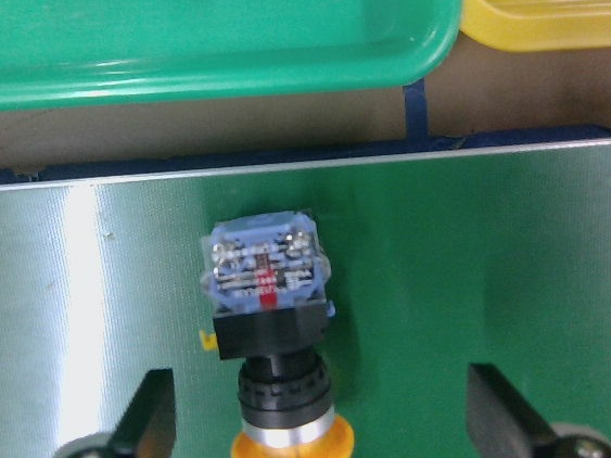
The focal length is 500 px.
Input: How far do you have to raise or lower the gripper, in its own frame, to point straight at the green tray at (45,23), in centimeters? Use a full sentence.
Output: The gripper's vertical error to the green tray at (45,23), expressed in its own frame, is 12.7 centimeters up.
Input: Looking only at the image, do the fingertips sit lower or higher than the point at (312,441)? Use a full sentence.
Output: The fingertips are higher in the image.
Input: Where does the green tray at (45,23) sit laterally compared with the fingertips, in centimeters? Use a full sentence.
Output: The left-right offset of the green tray at (45,23) with respect to the end effector is 11.7 centimeters left.
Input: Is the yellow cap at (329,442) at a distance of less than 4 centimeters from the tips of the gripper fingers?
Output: yes
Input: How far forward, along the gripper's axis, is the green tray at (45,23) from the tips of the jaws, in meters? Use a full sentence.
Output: Ignoring sideways offset, the green tray at (45,23) is ahead of the fingertips along the gripper's axis by 0.079 meters.
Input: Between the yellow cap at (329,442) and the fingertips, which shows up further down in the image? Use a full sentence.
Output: In the image, the yellow cap at (329,442) appears further down.
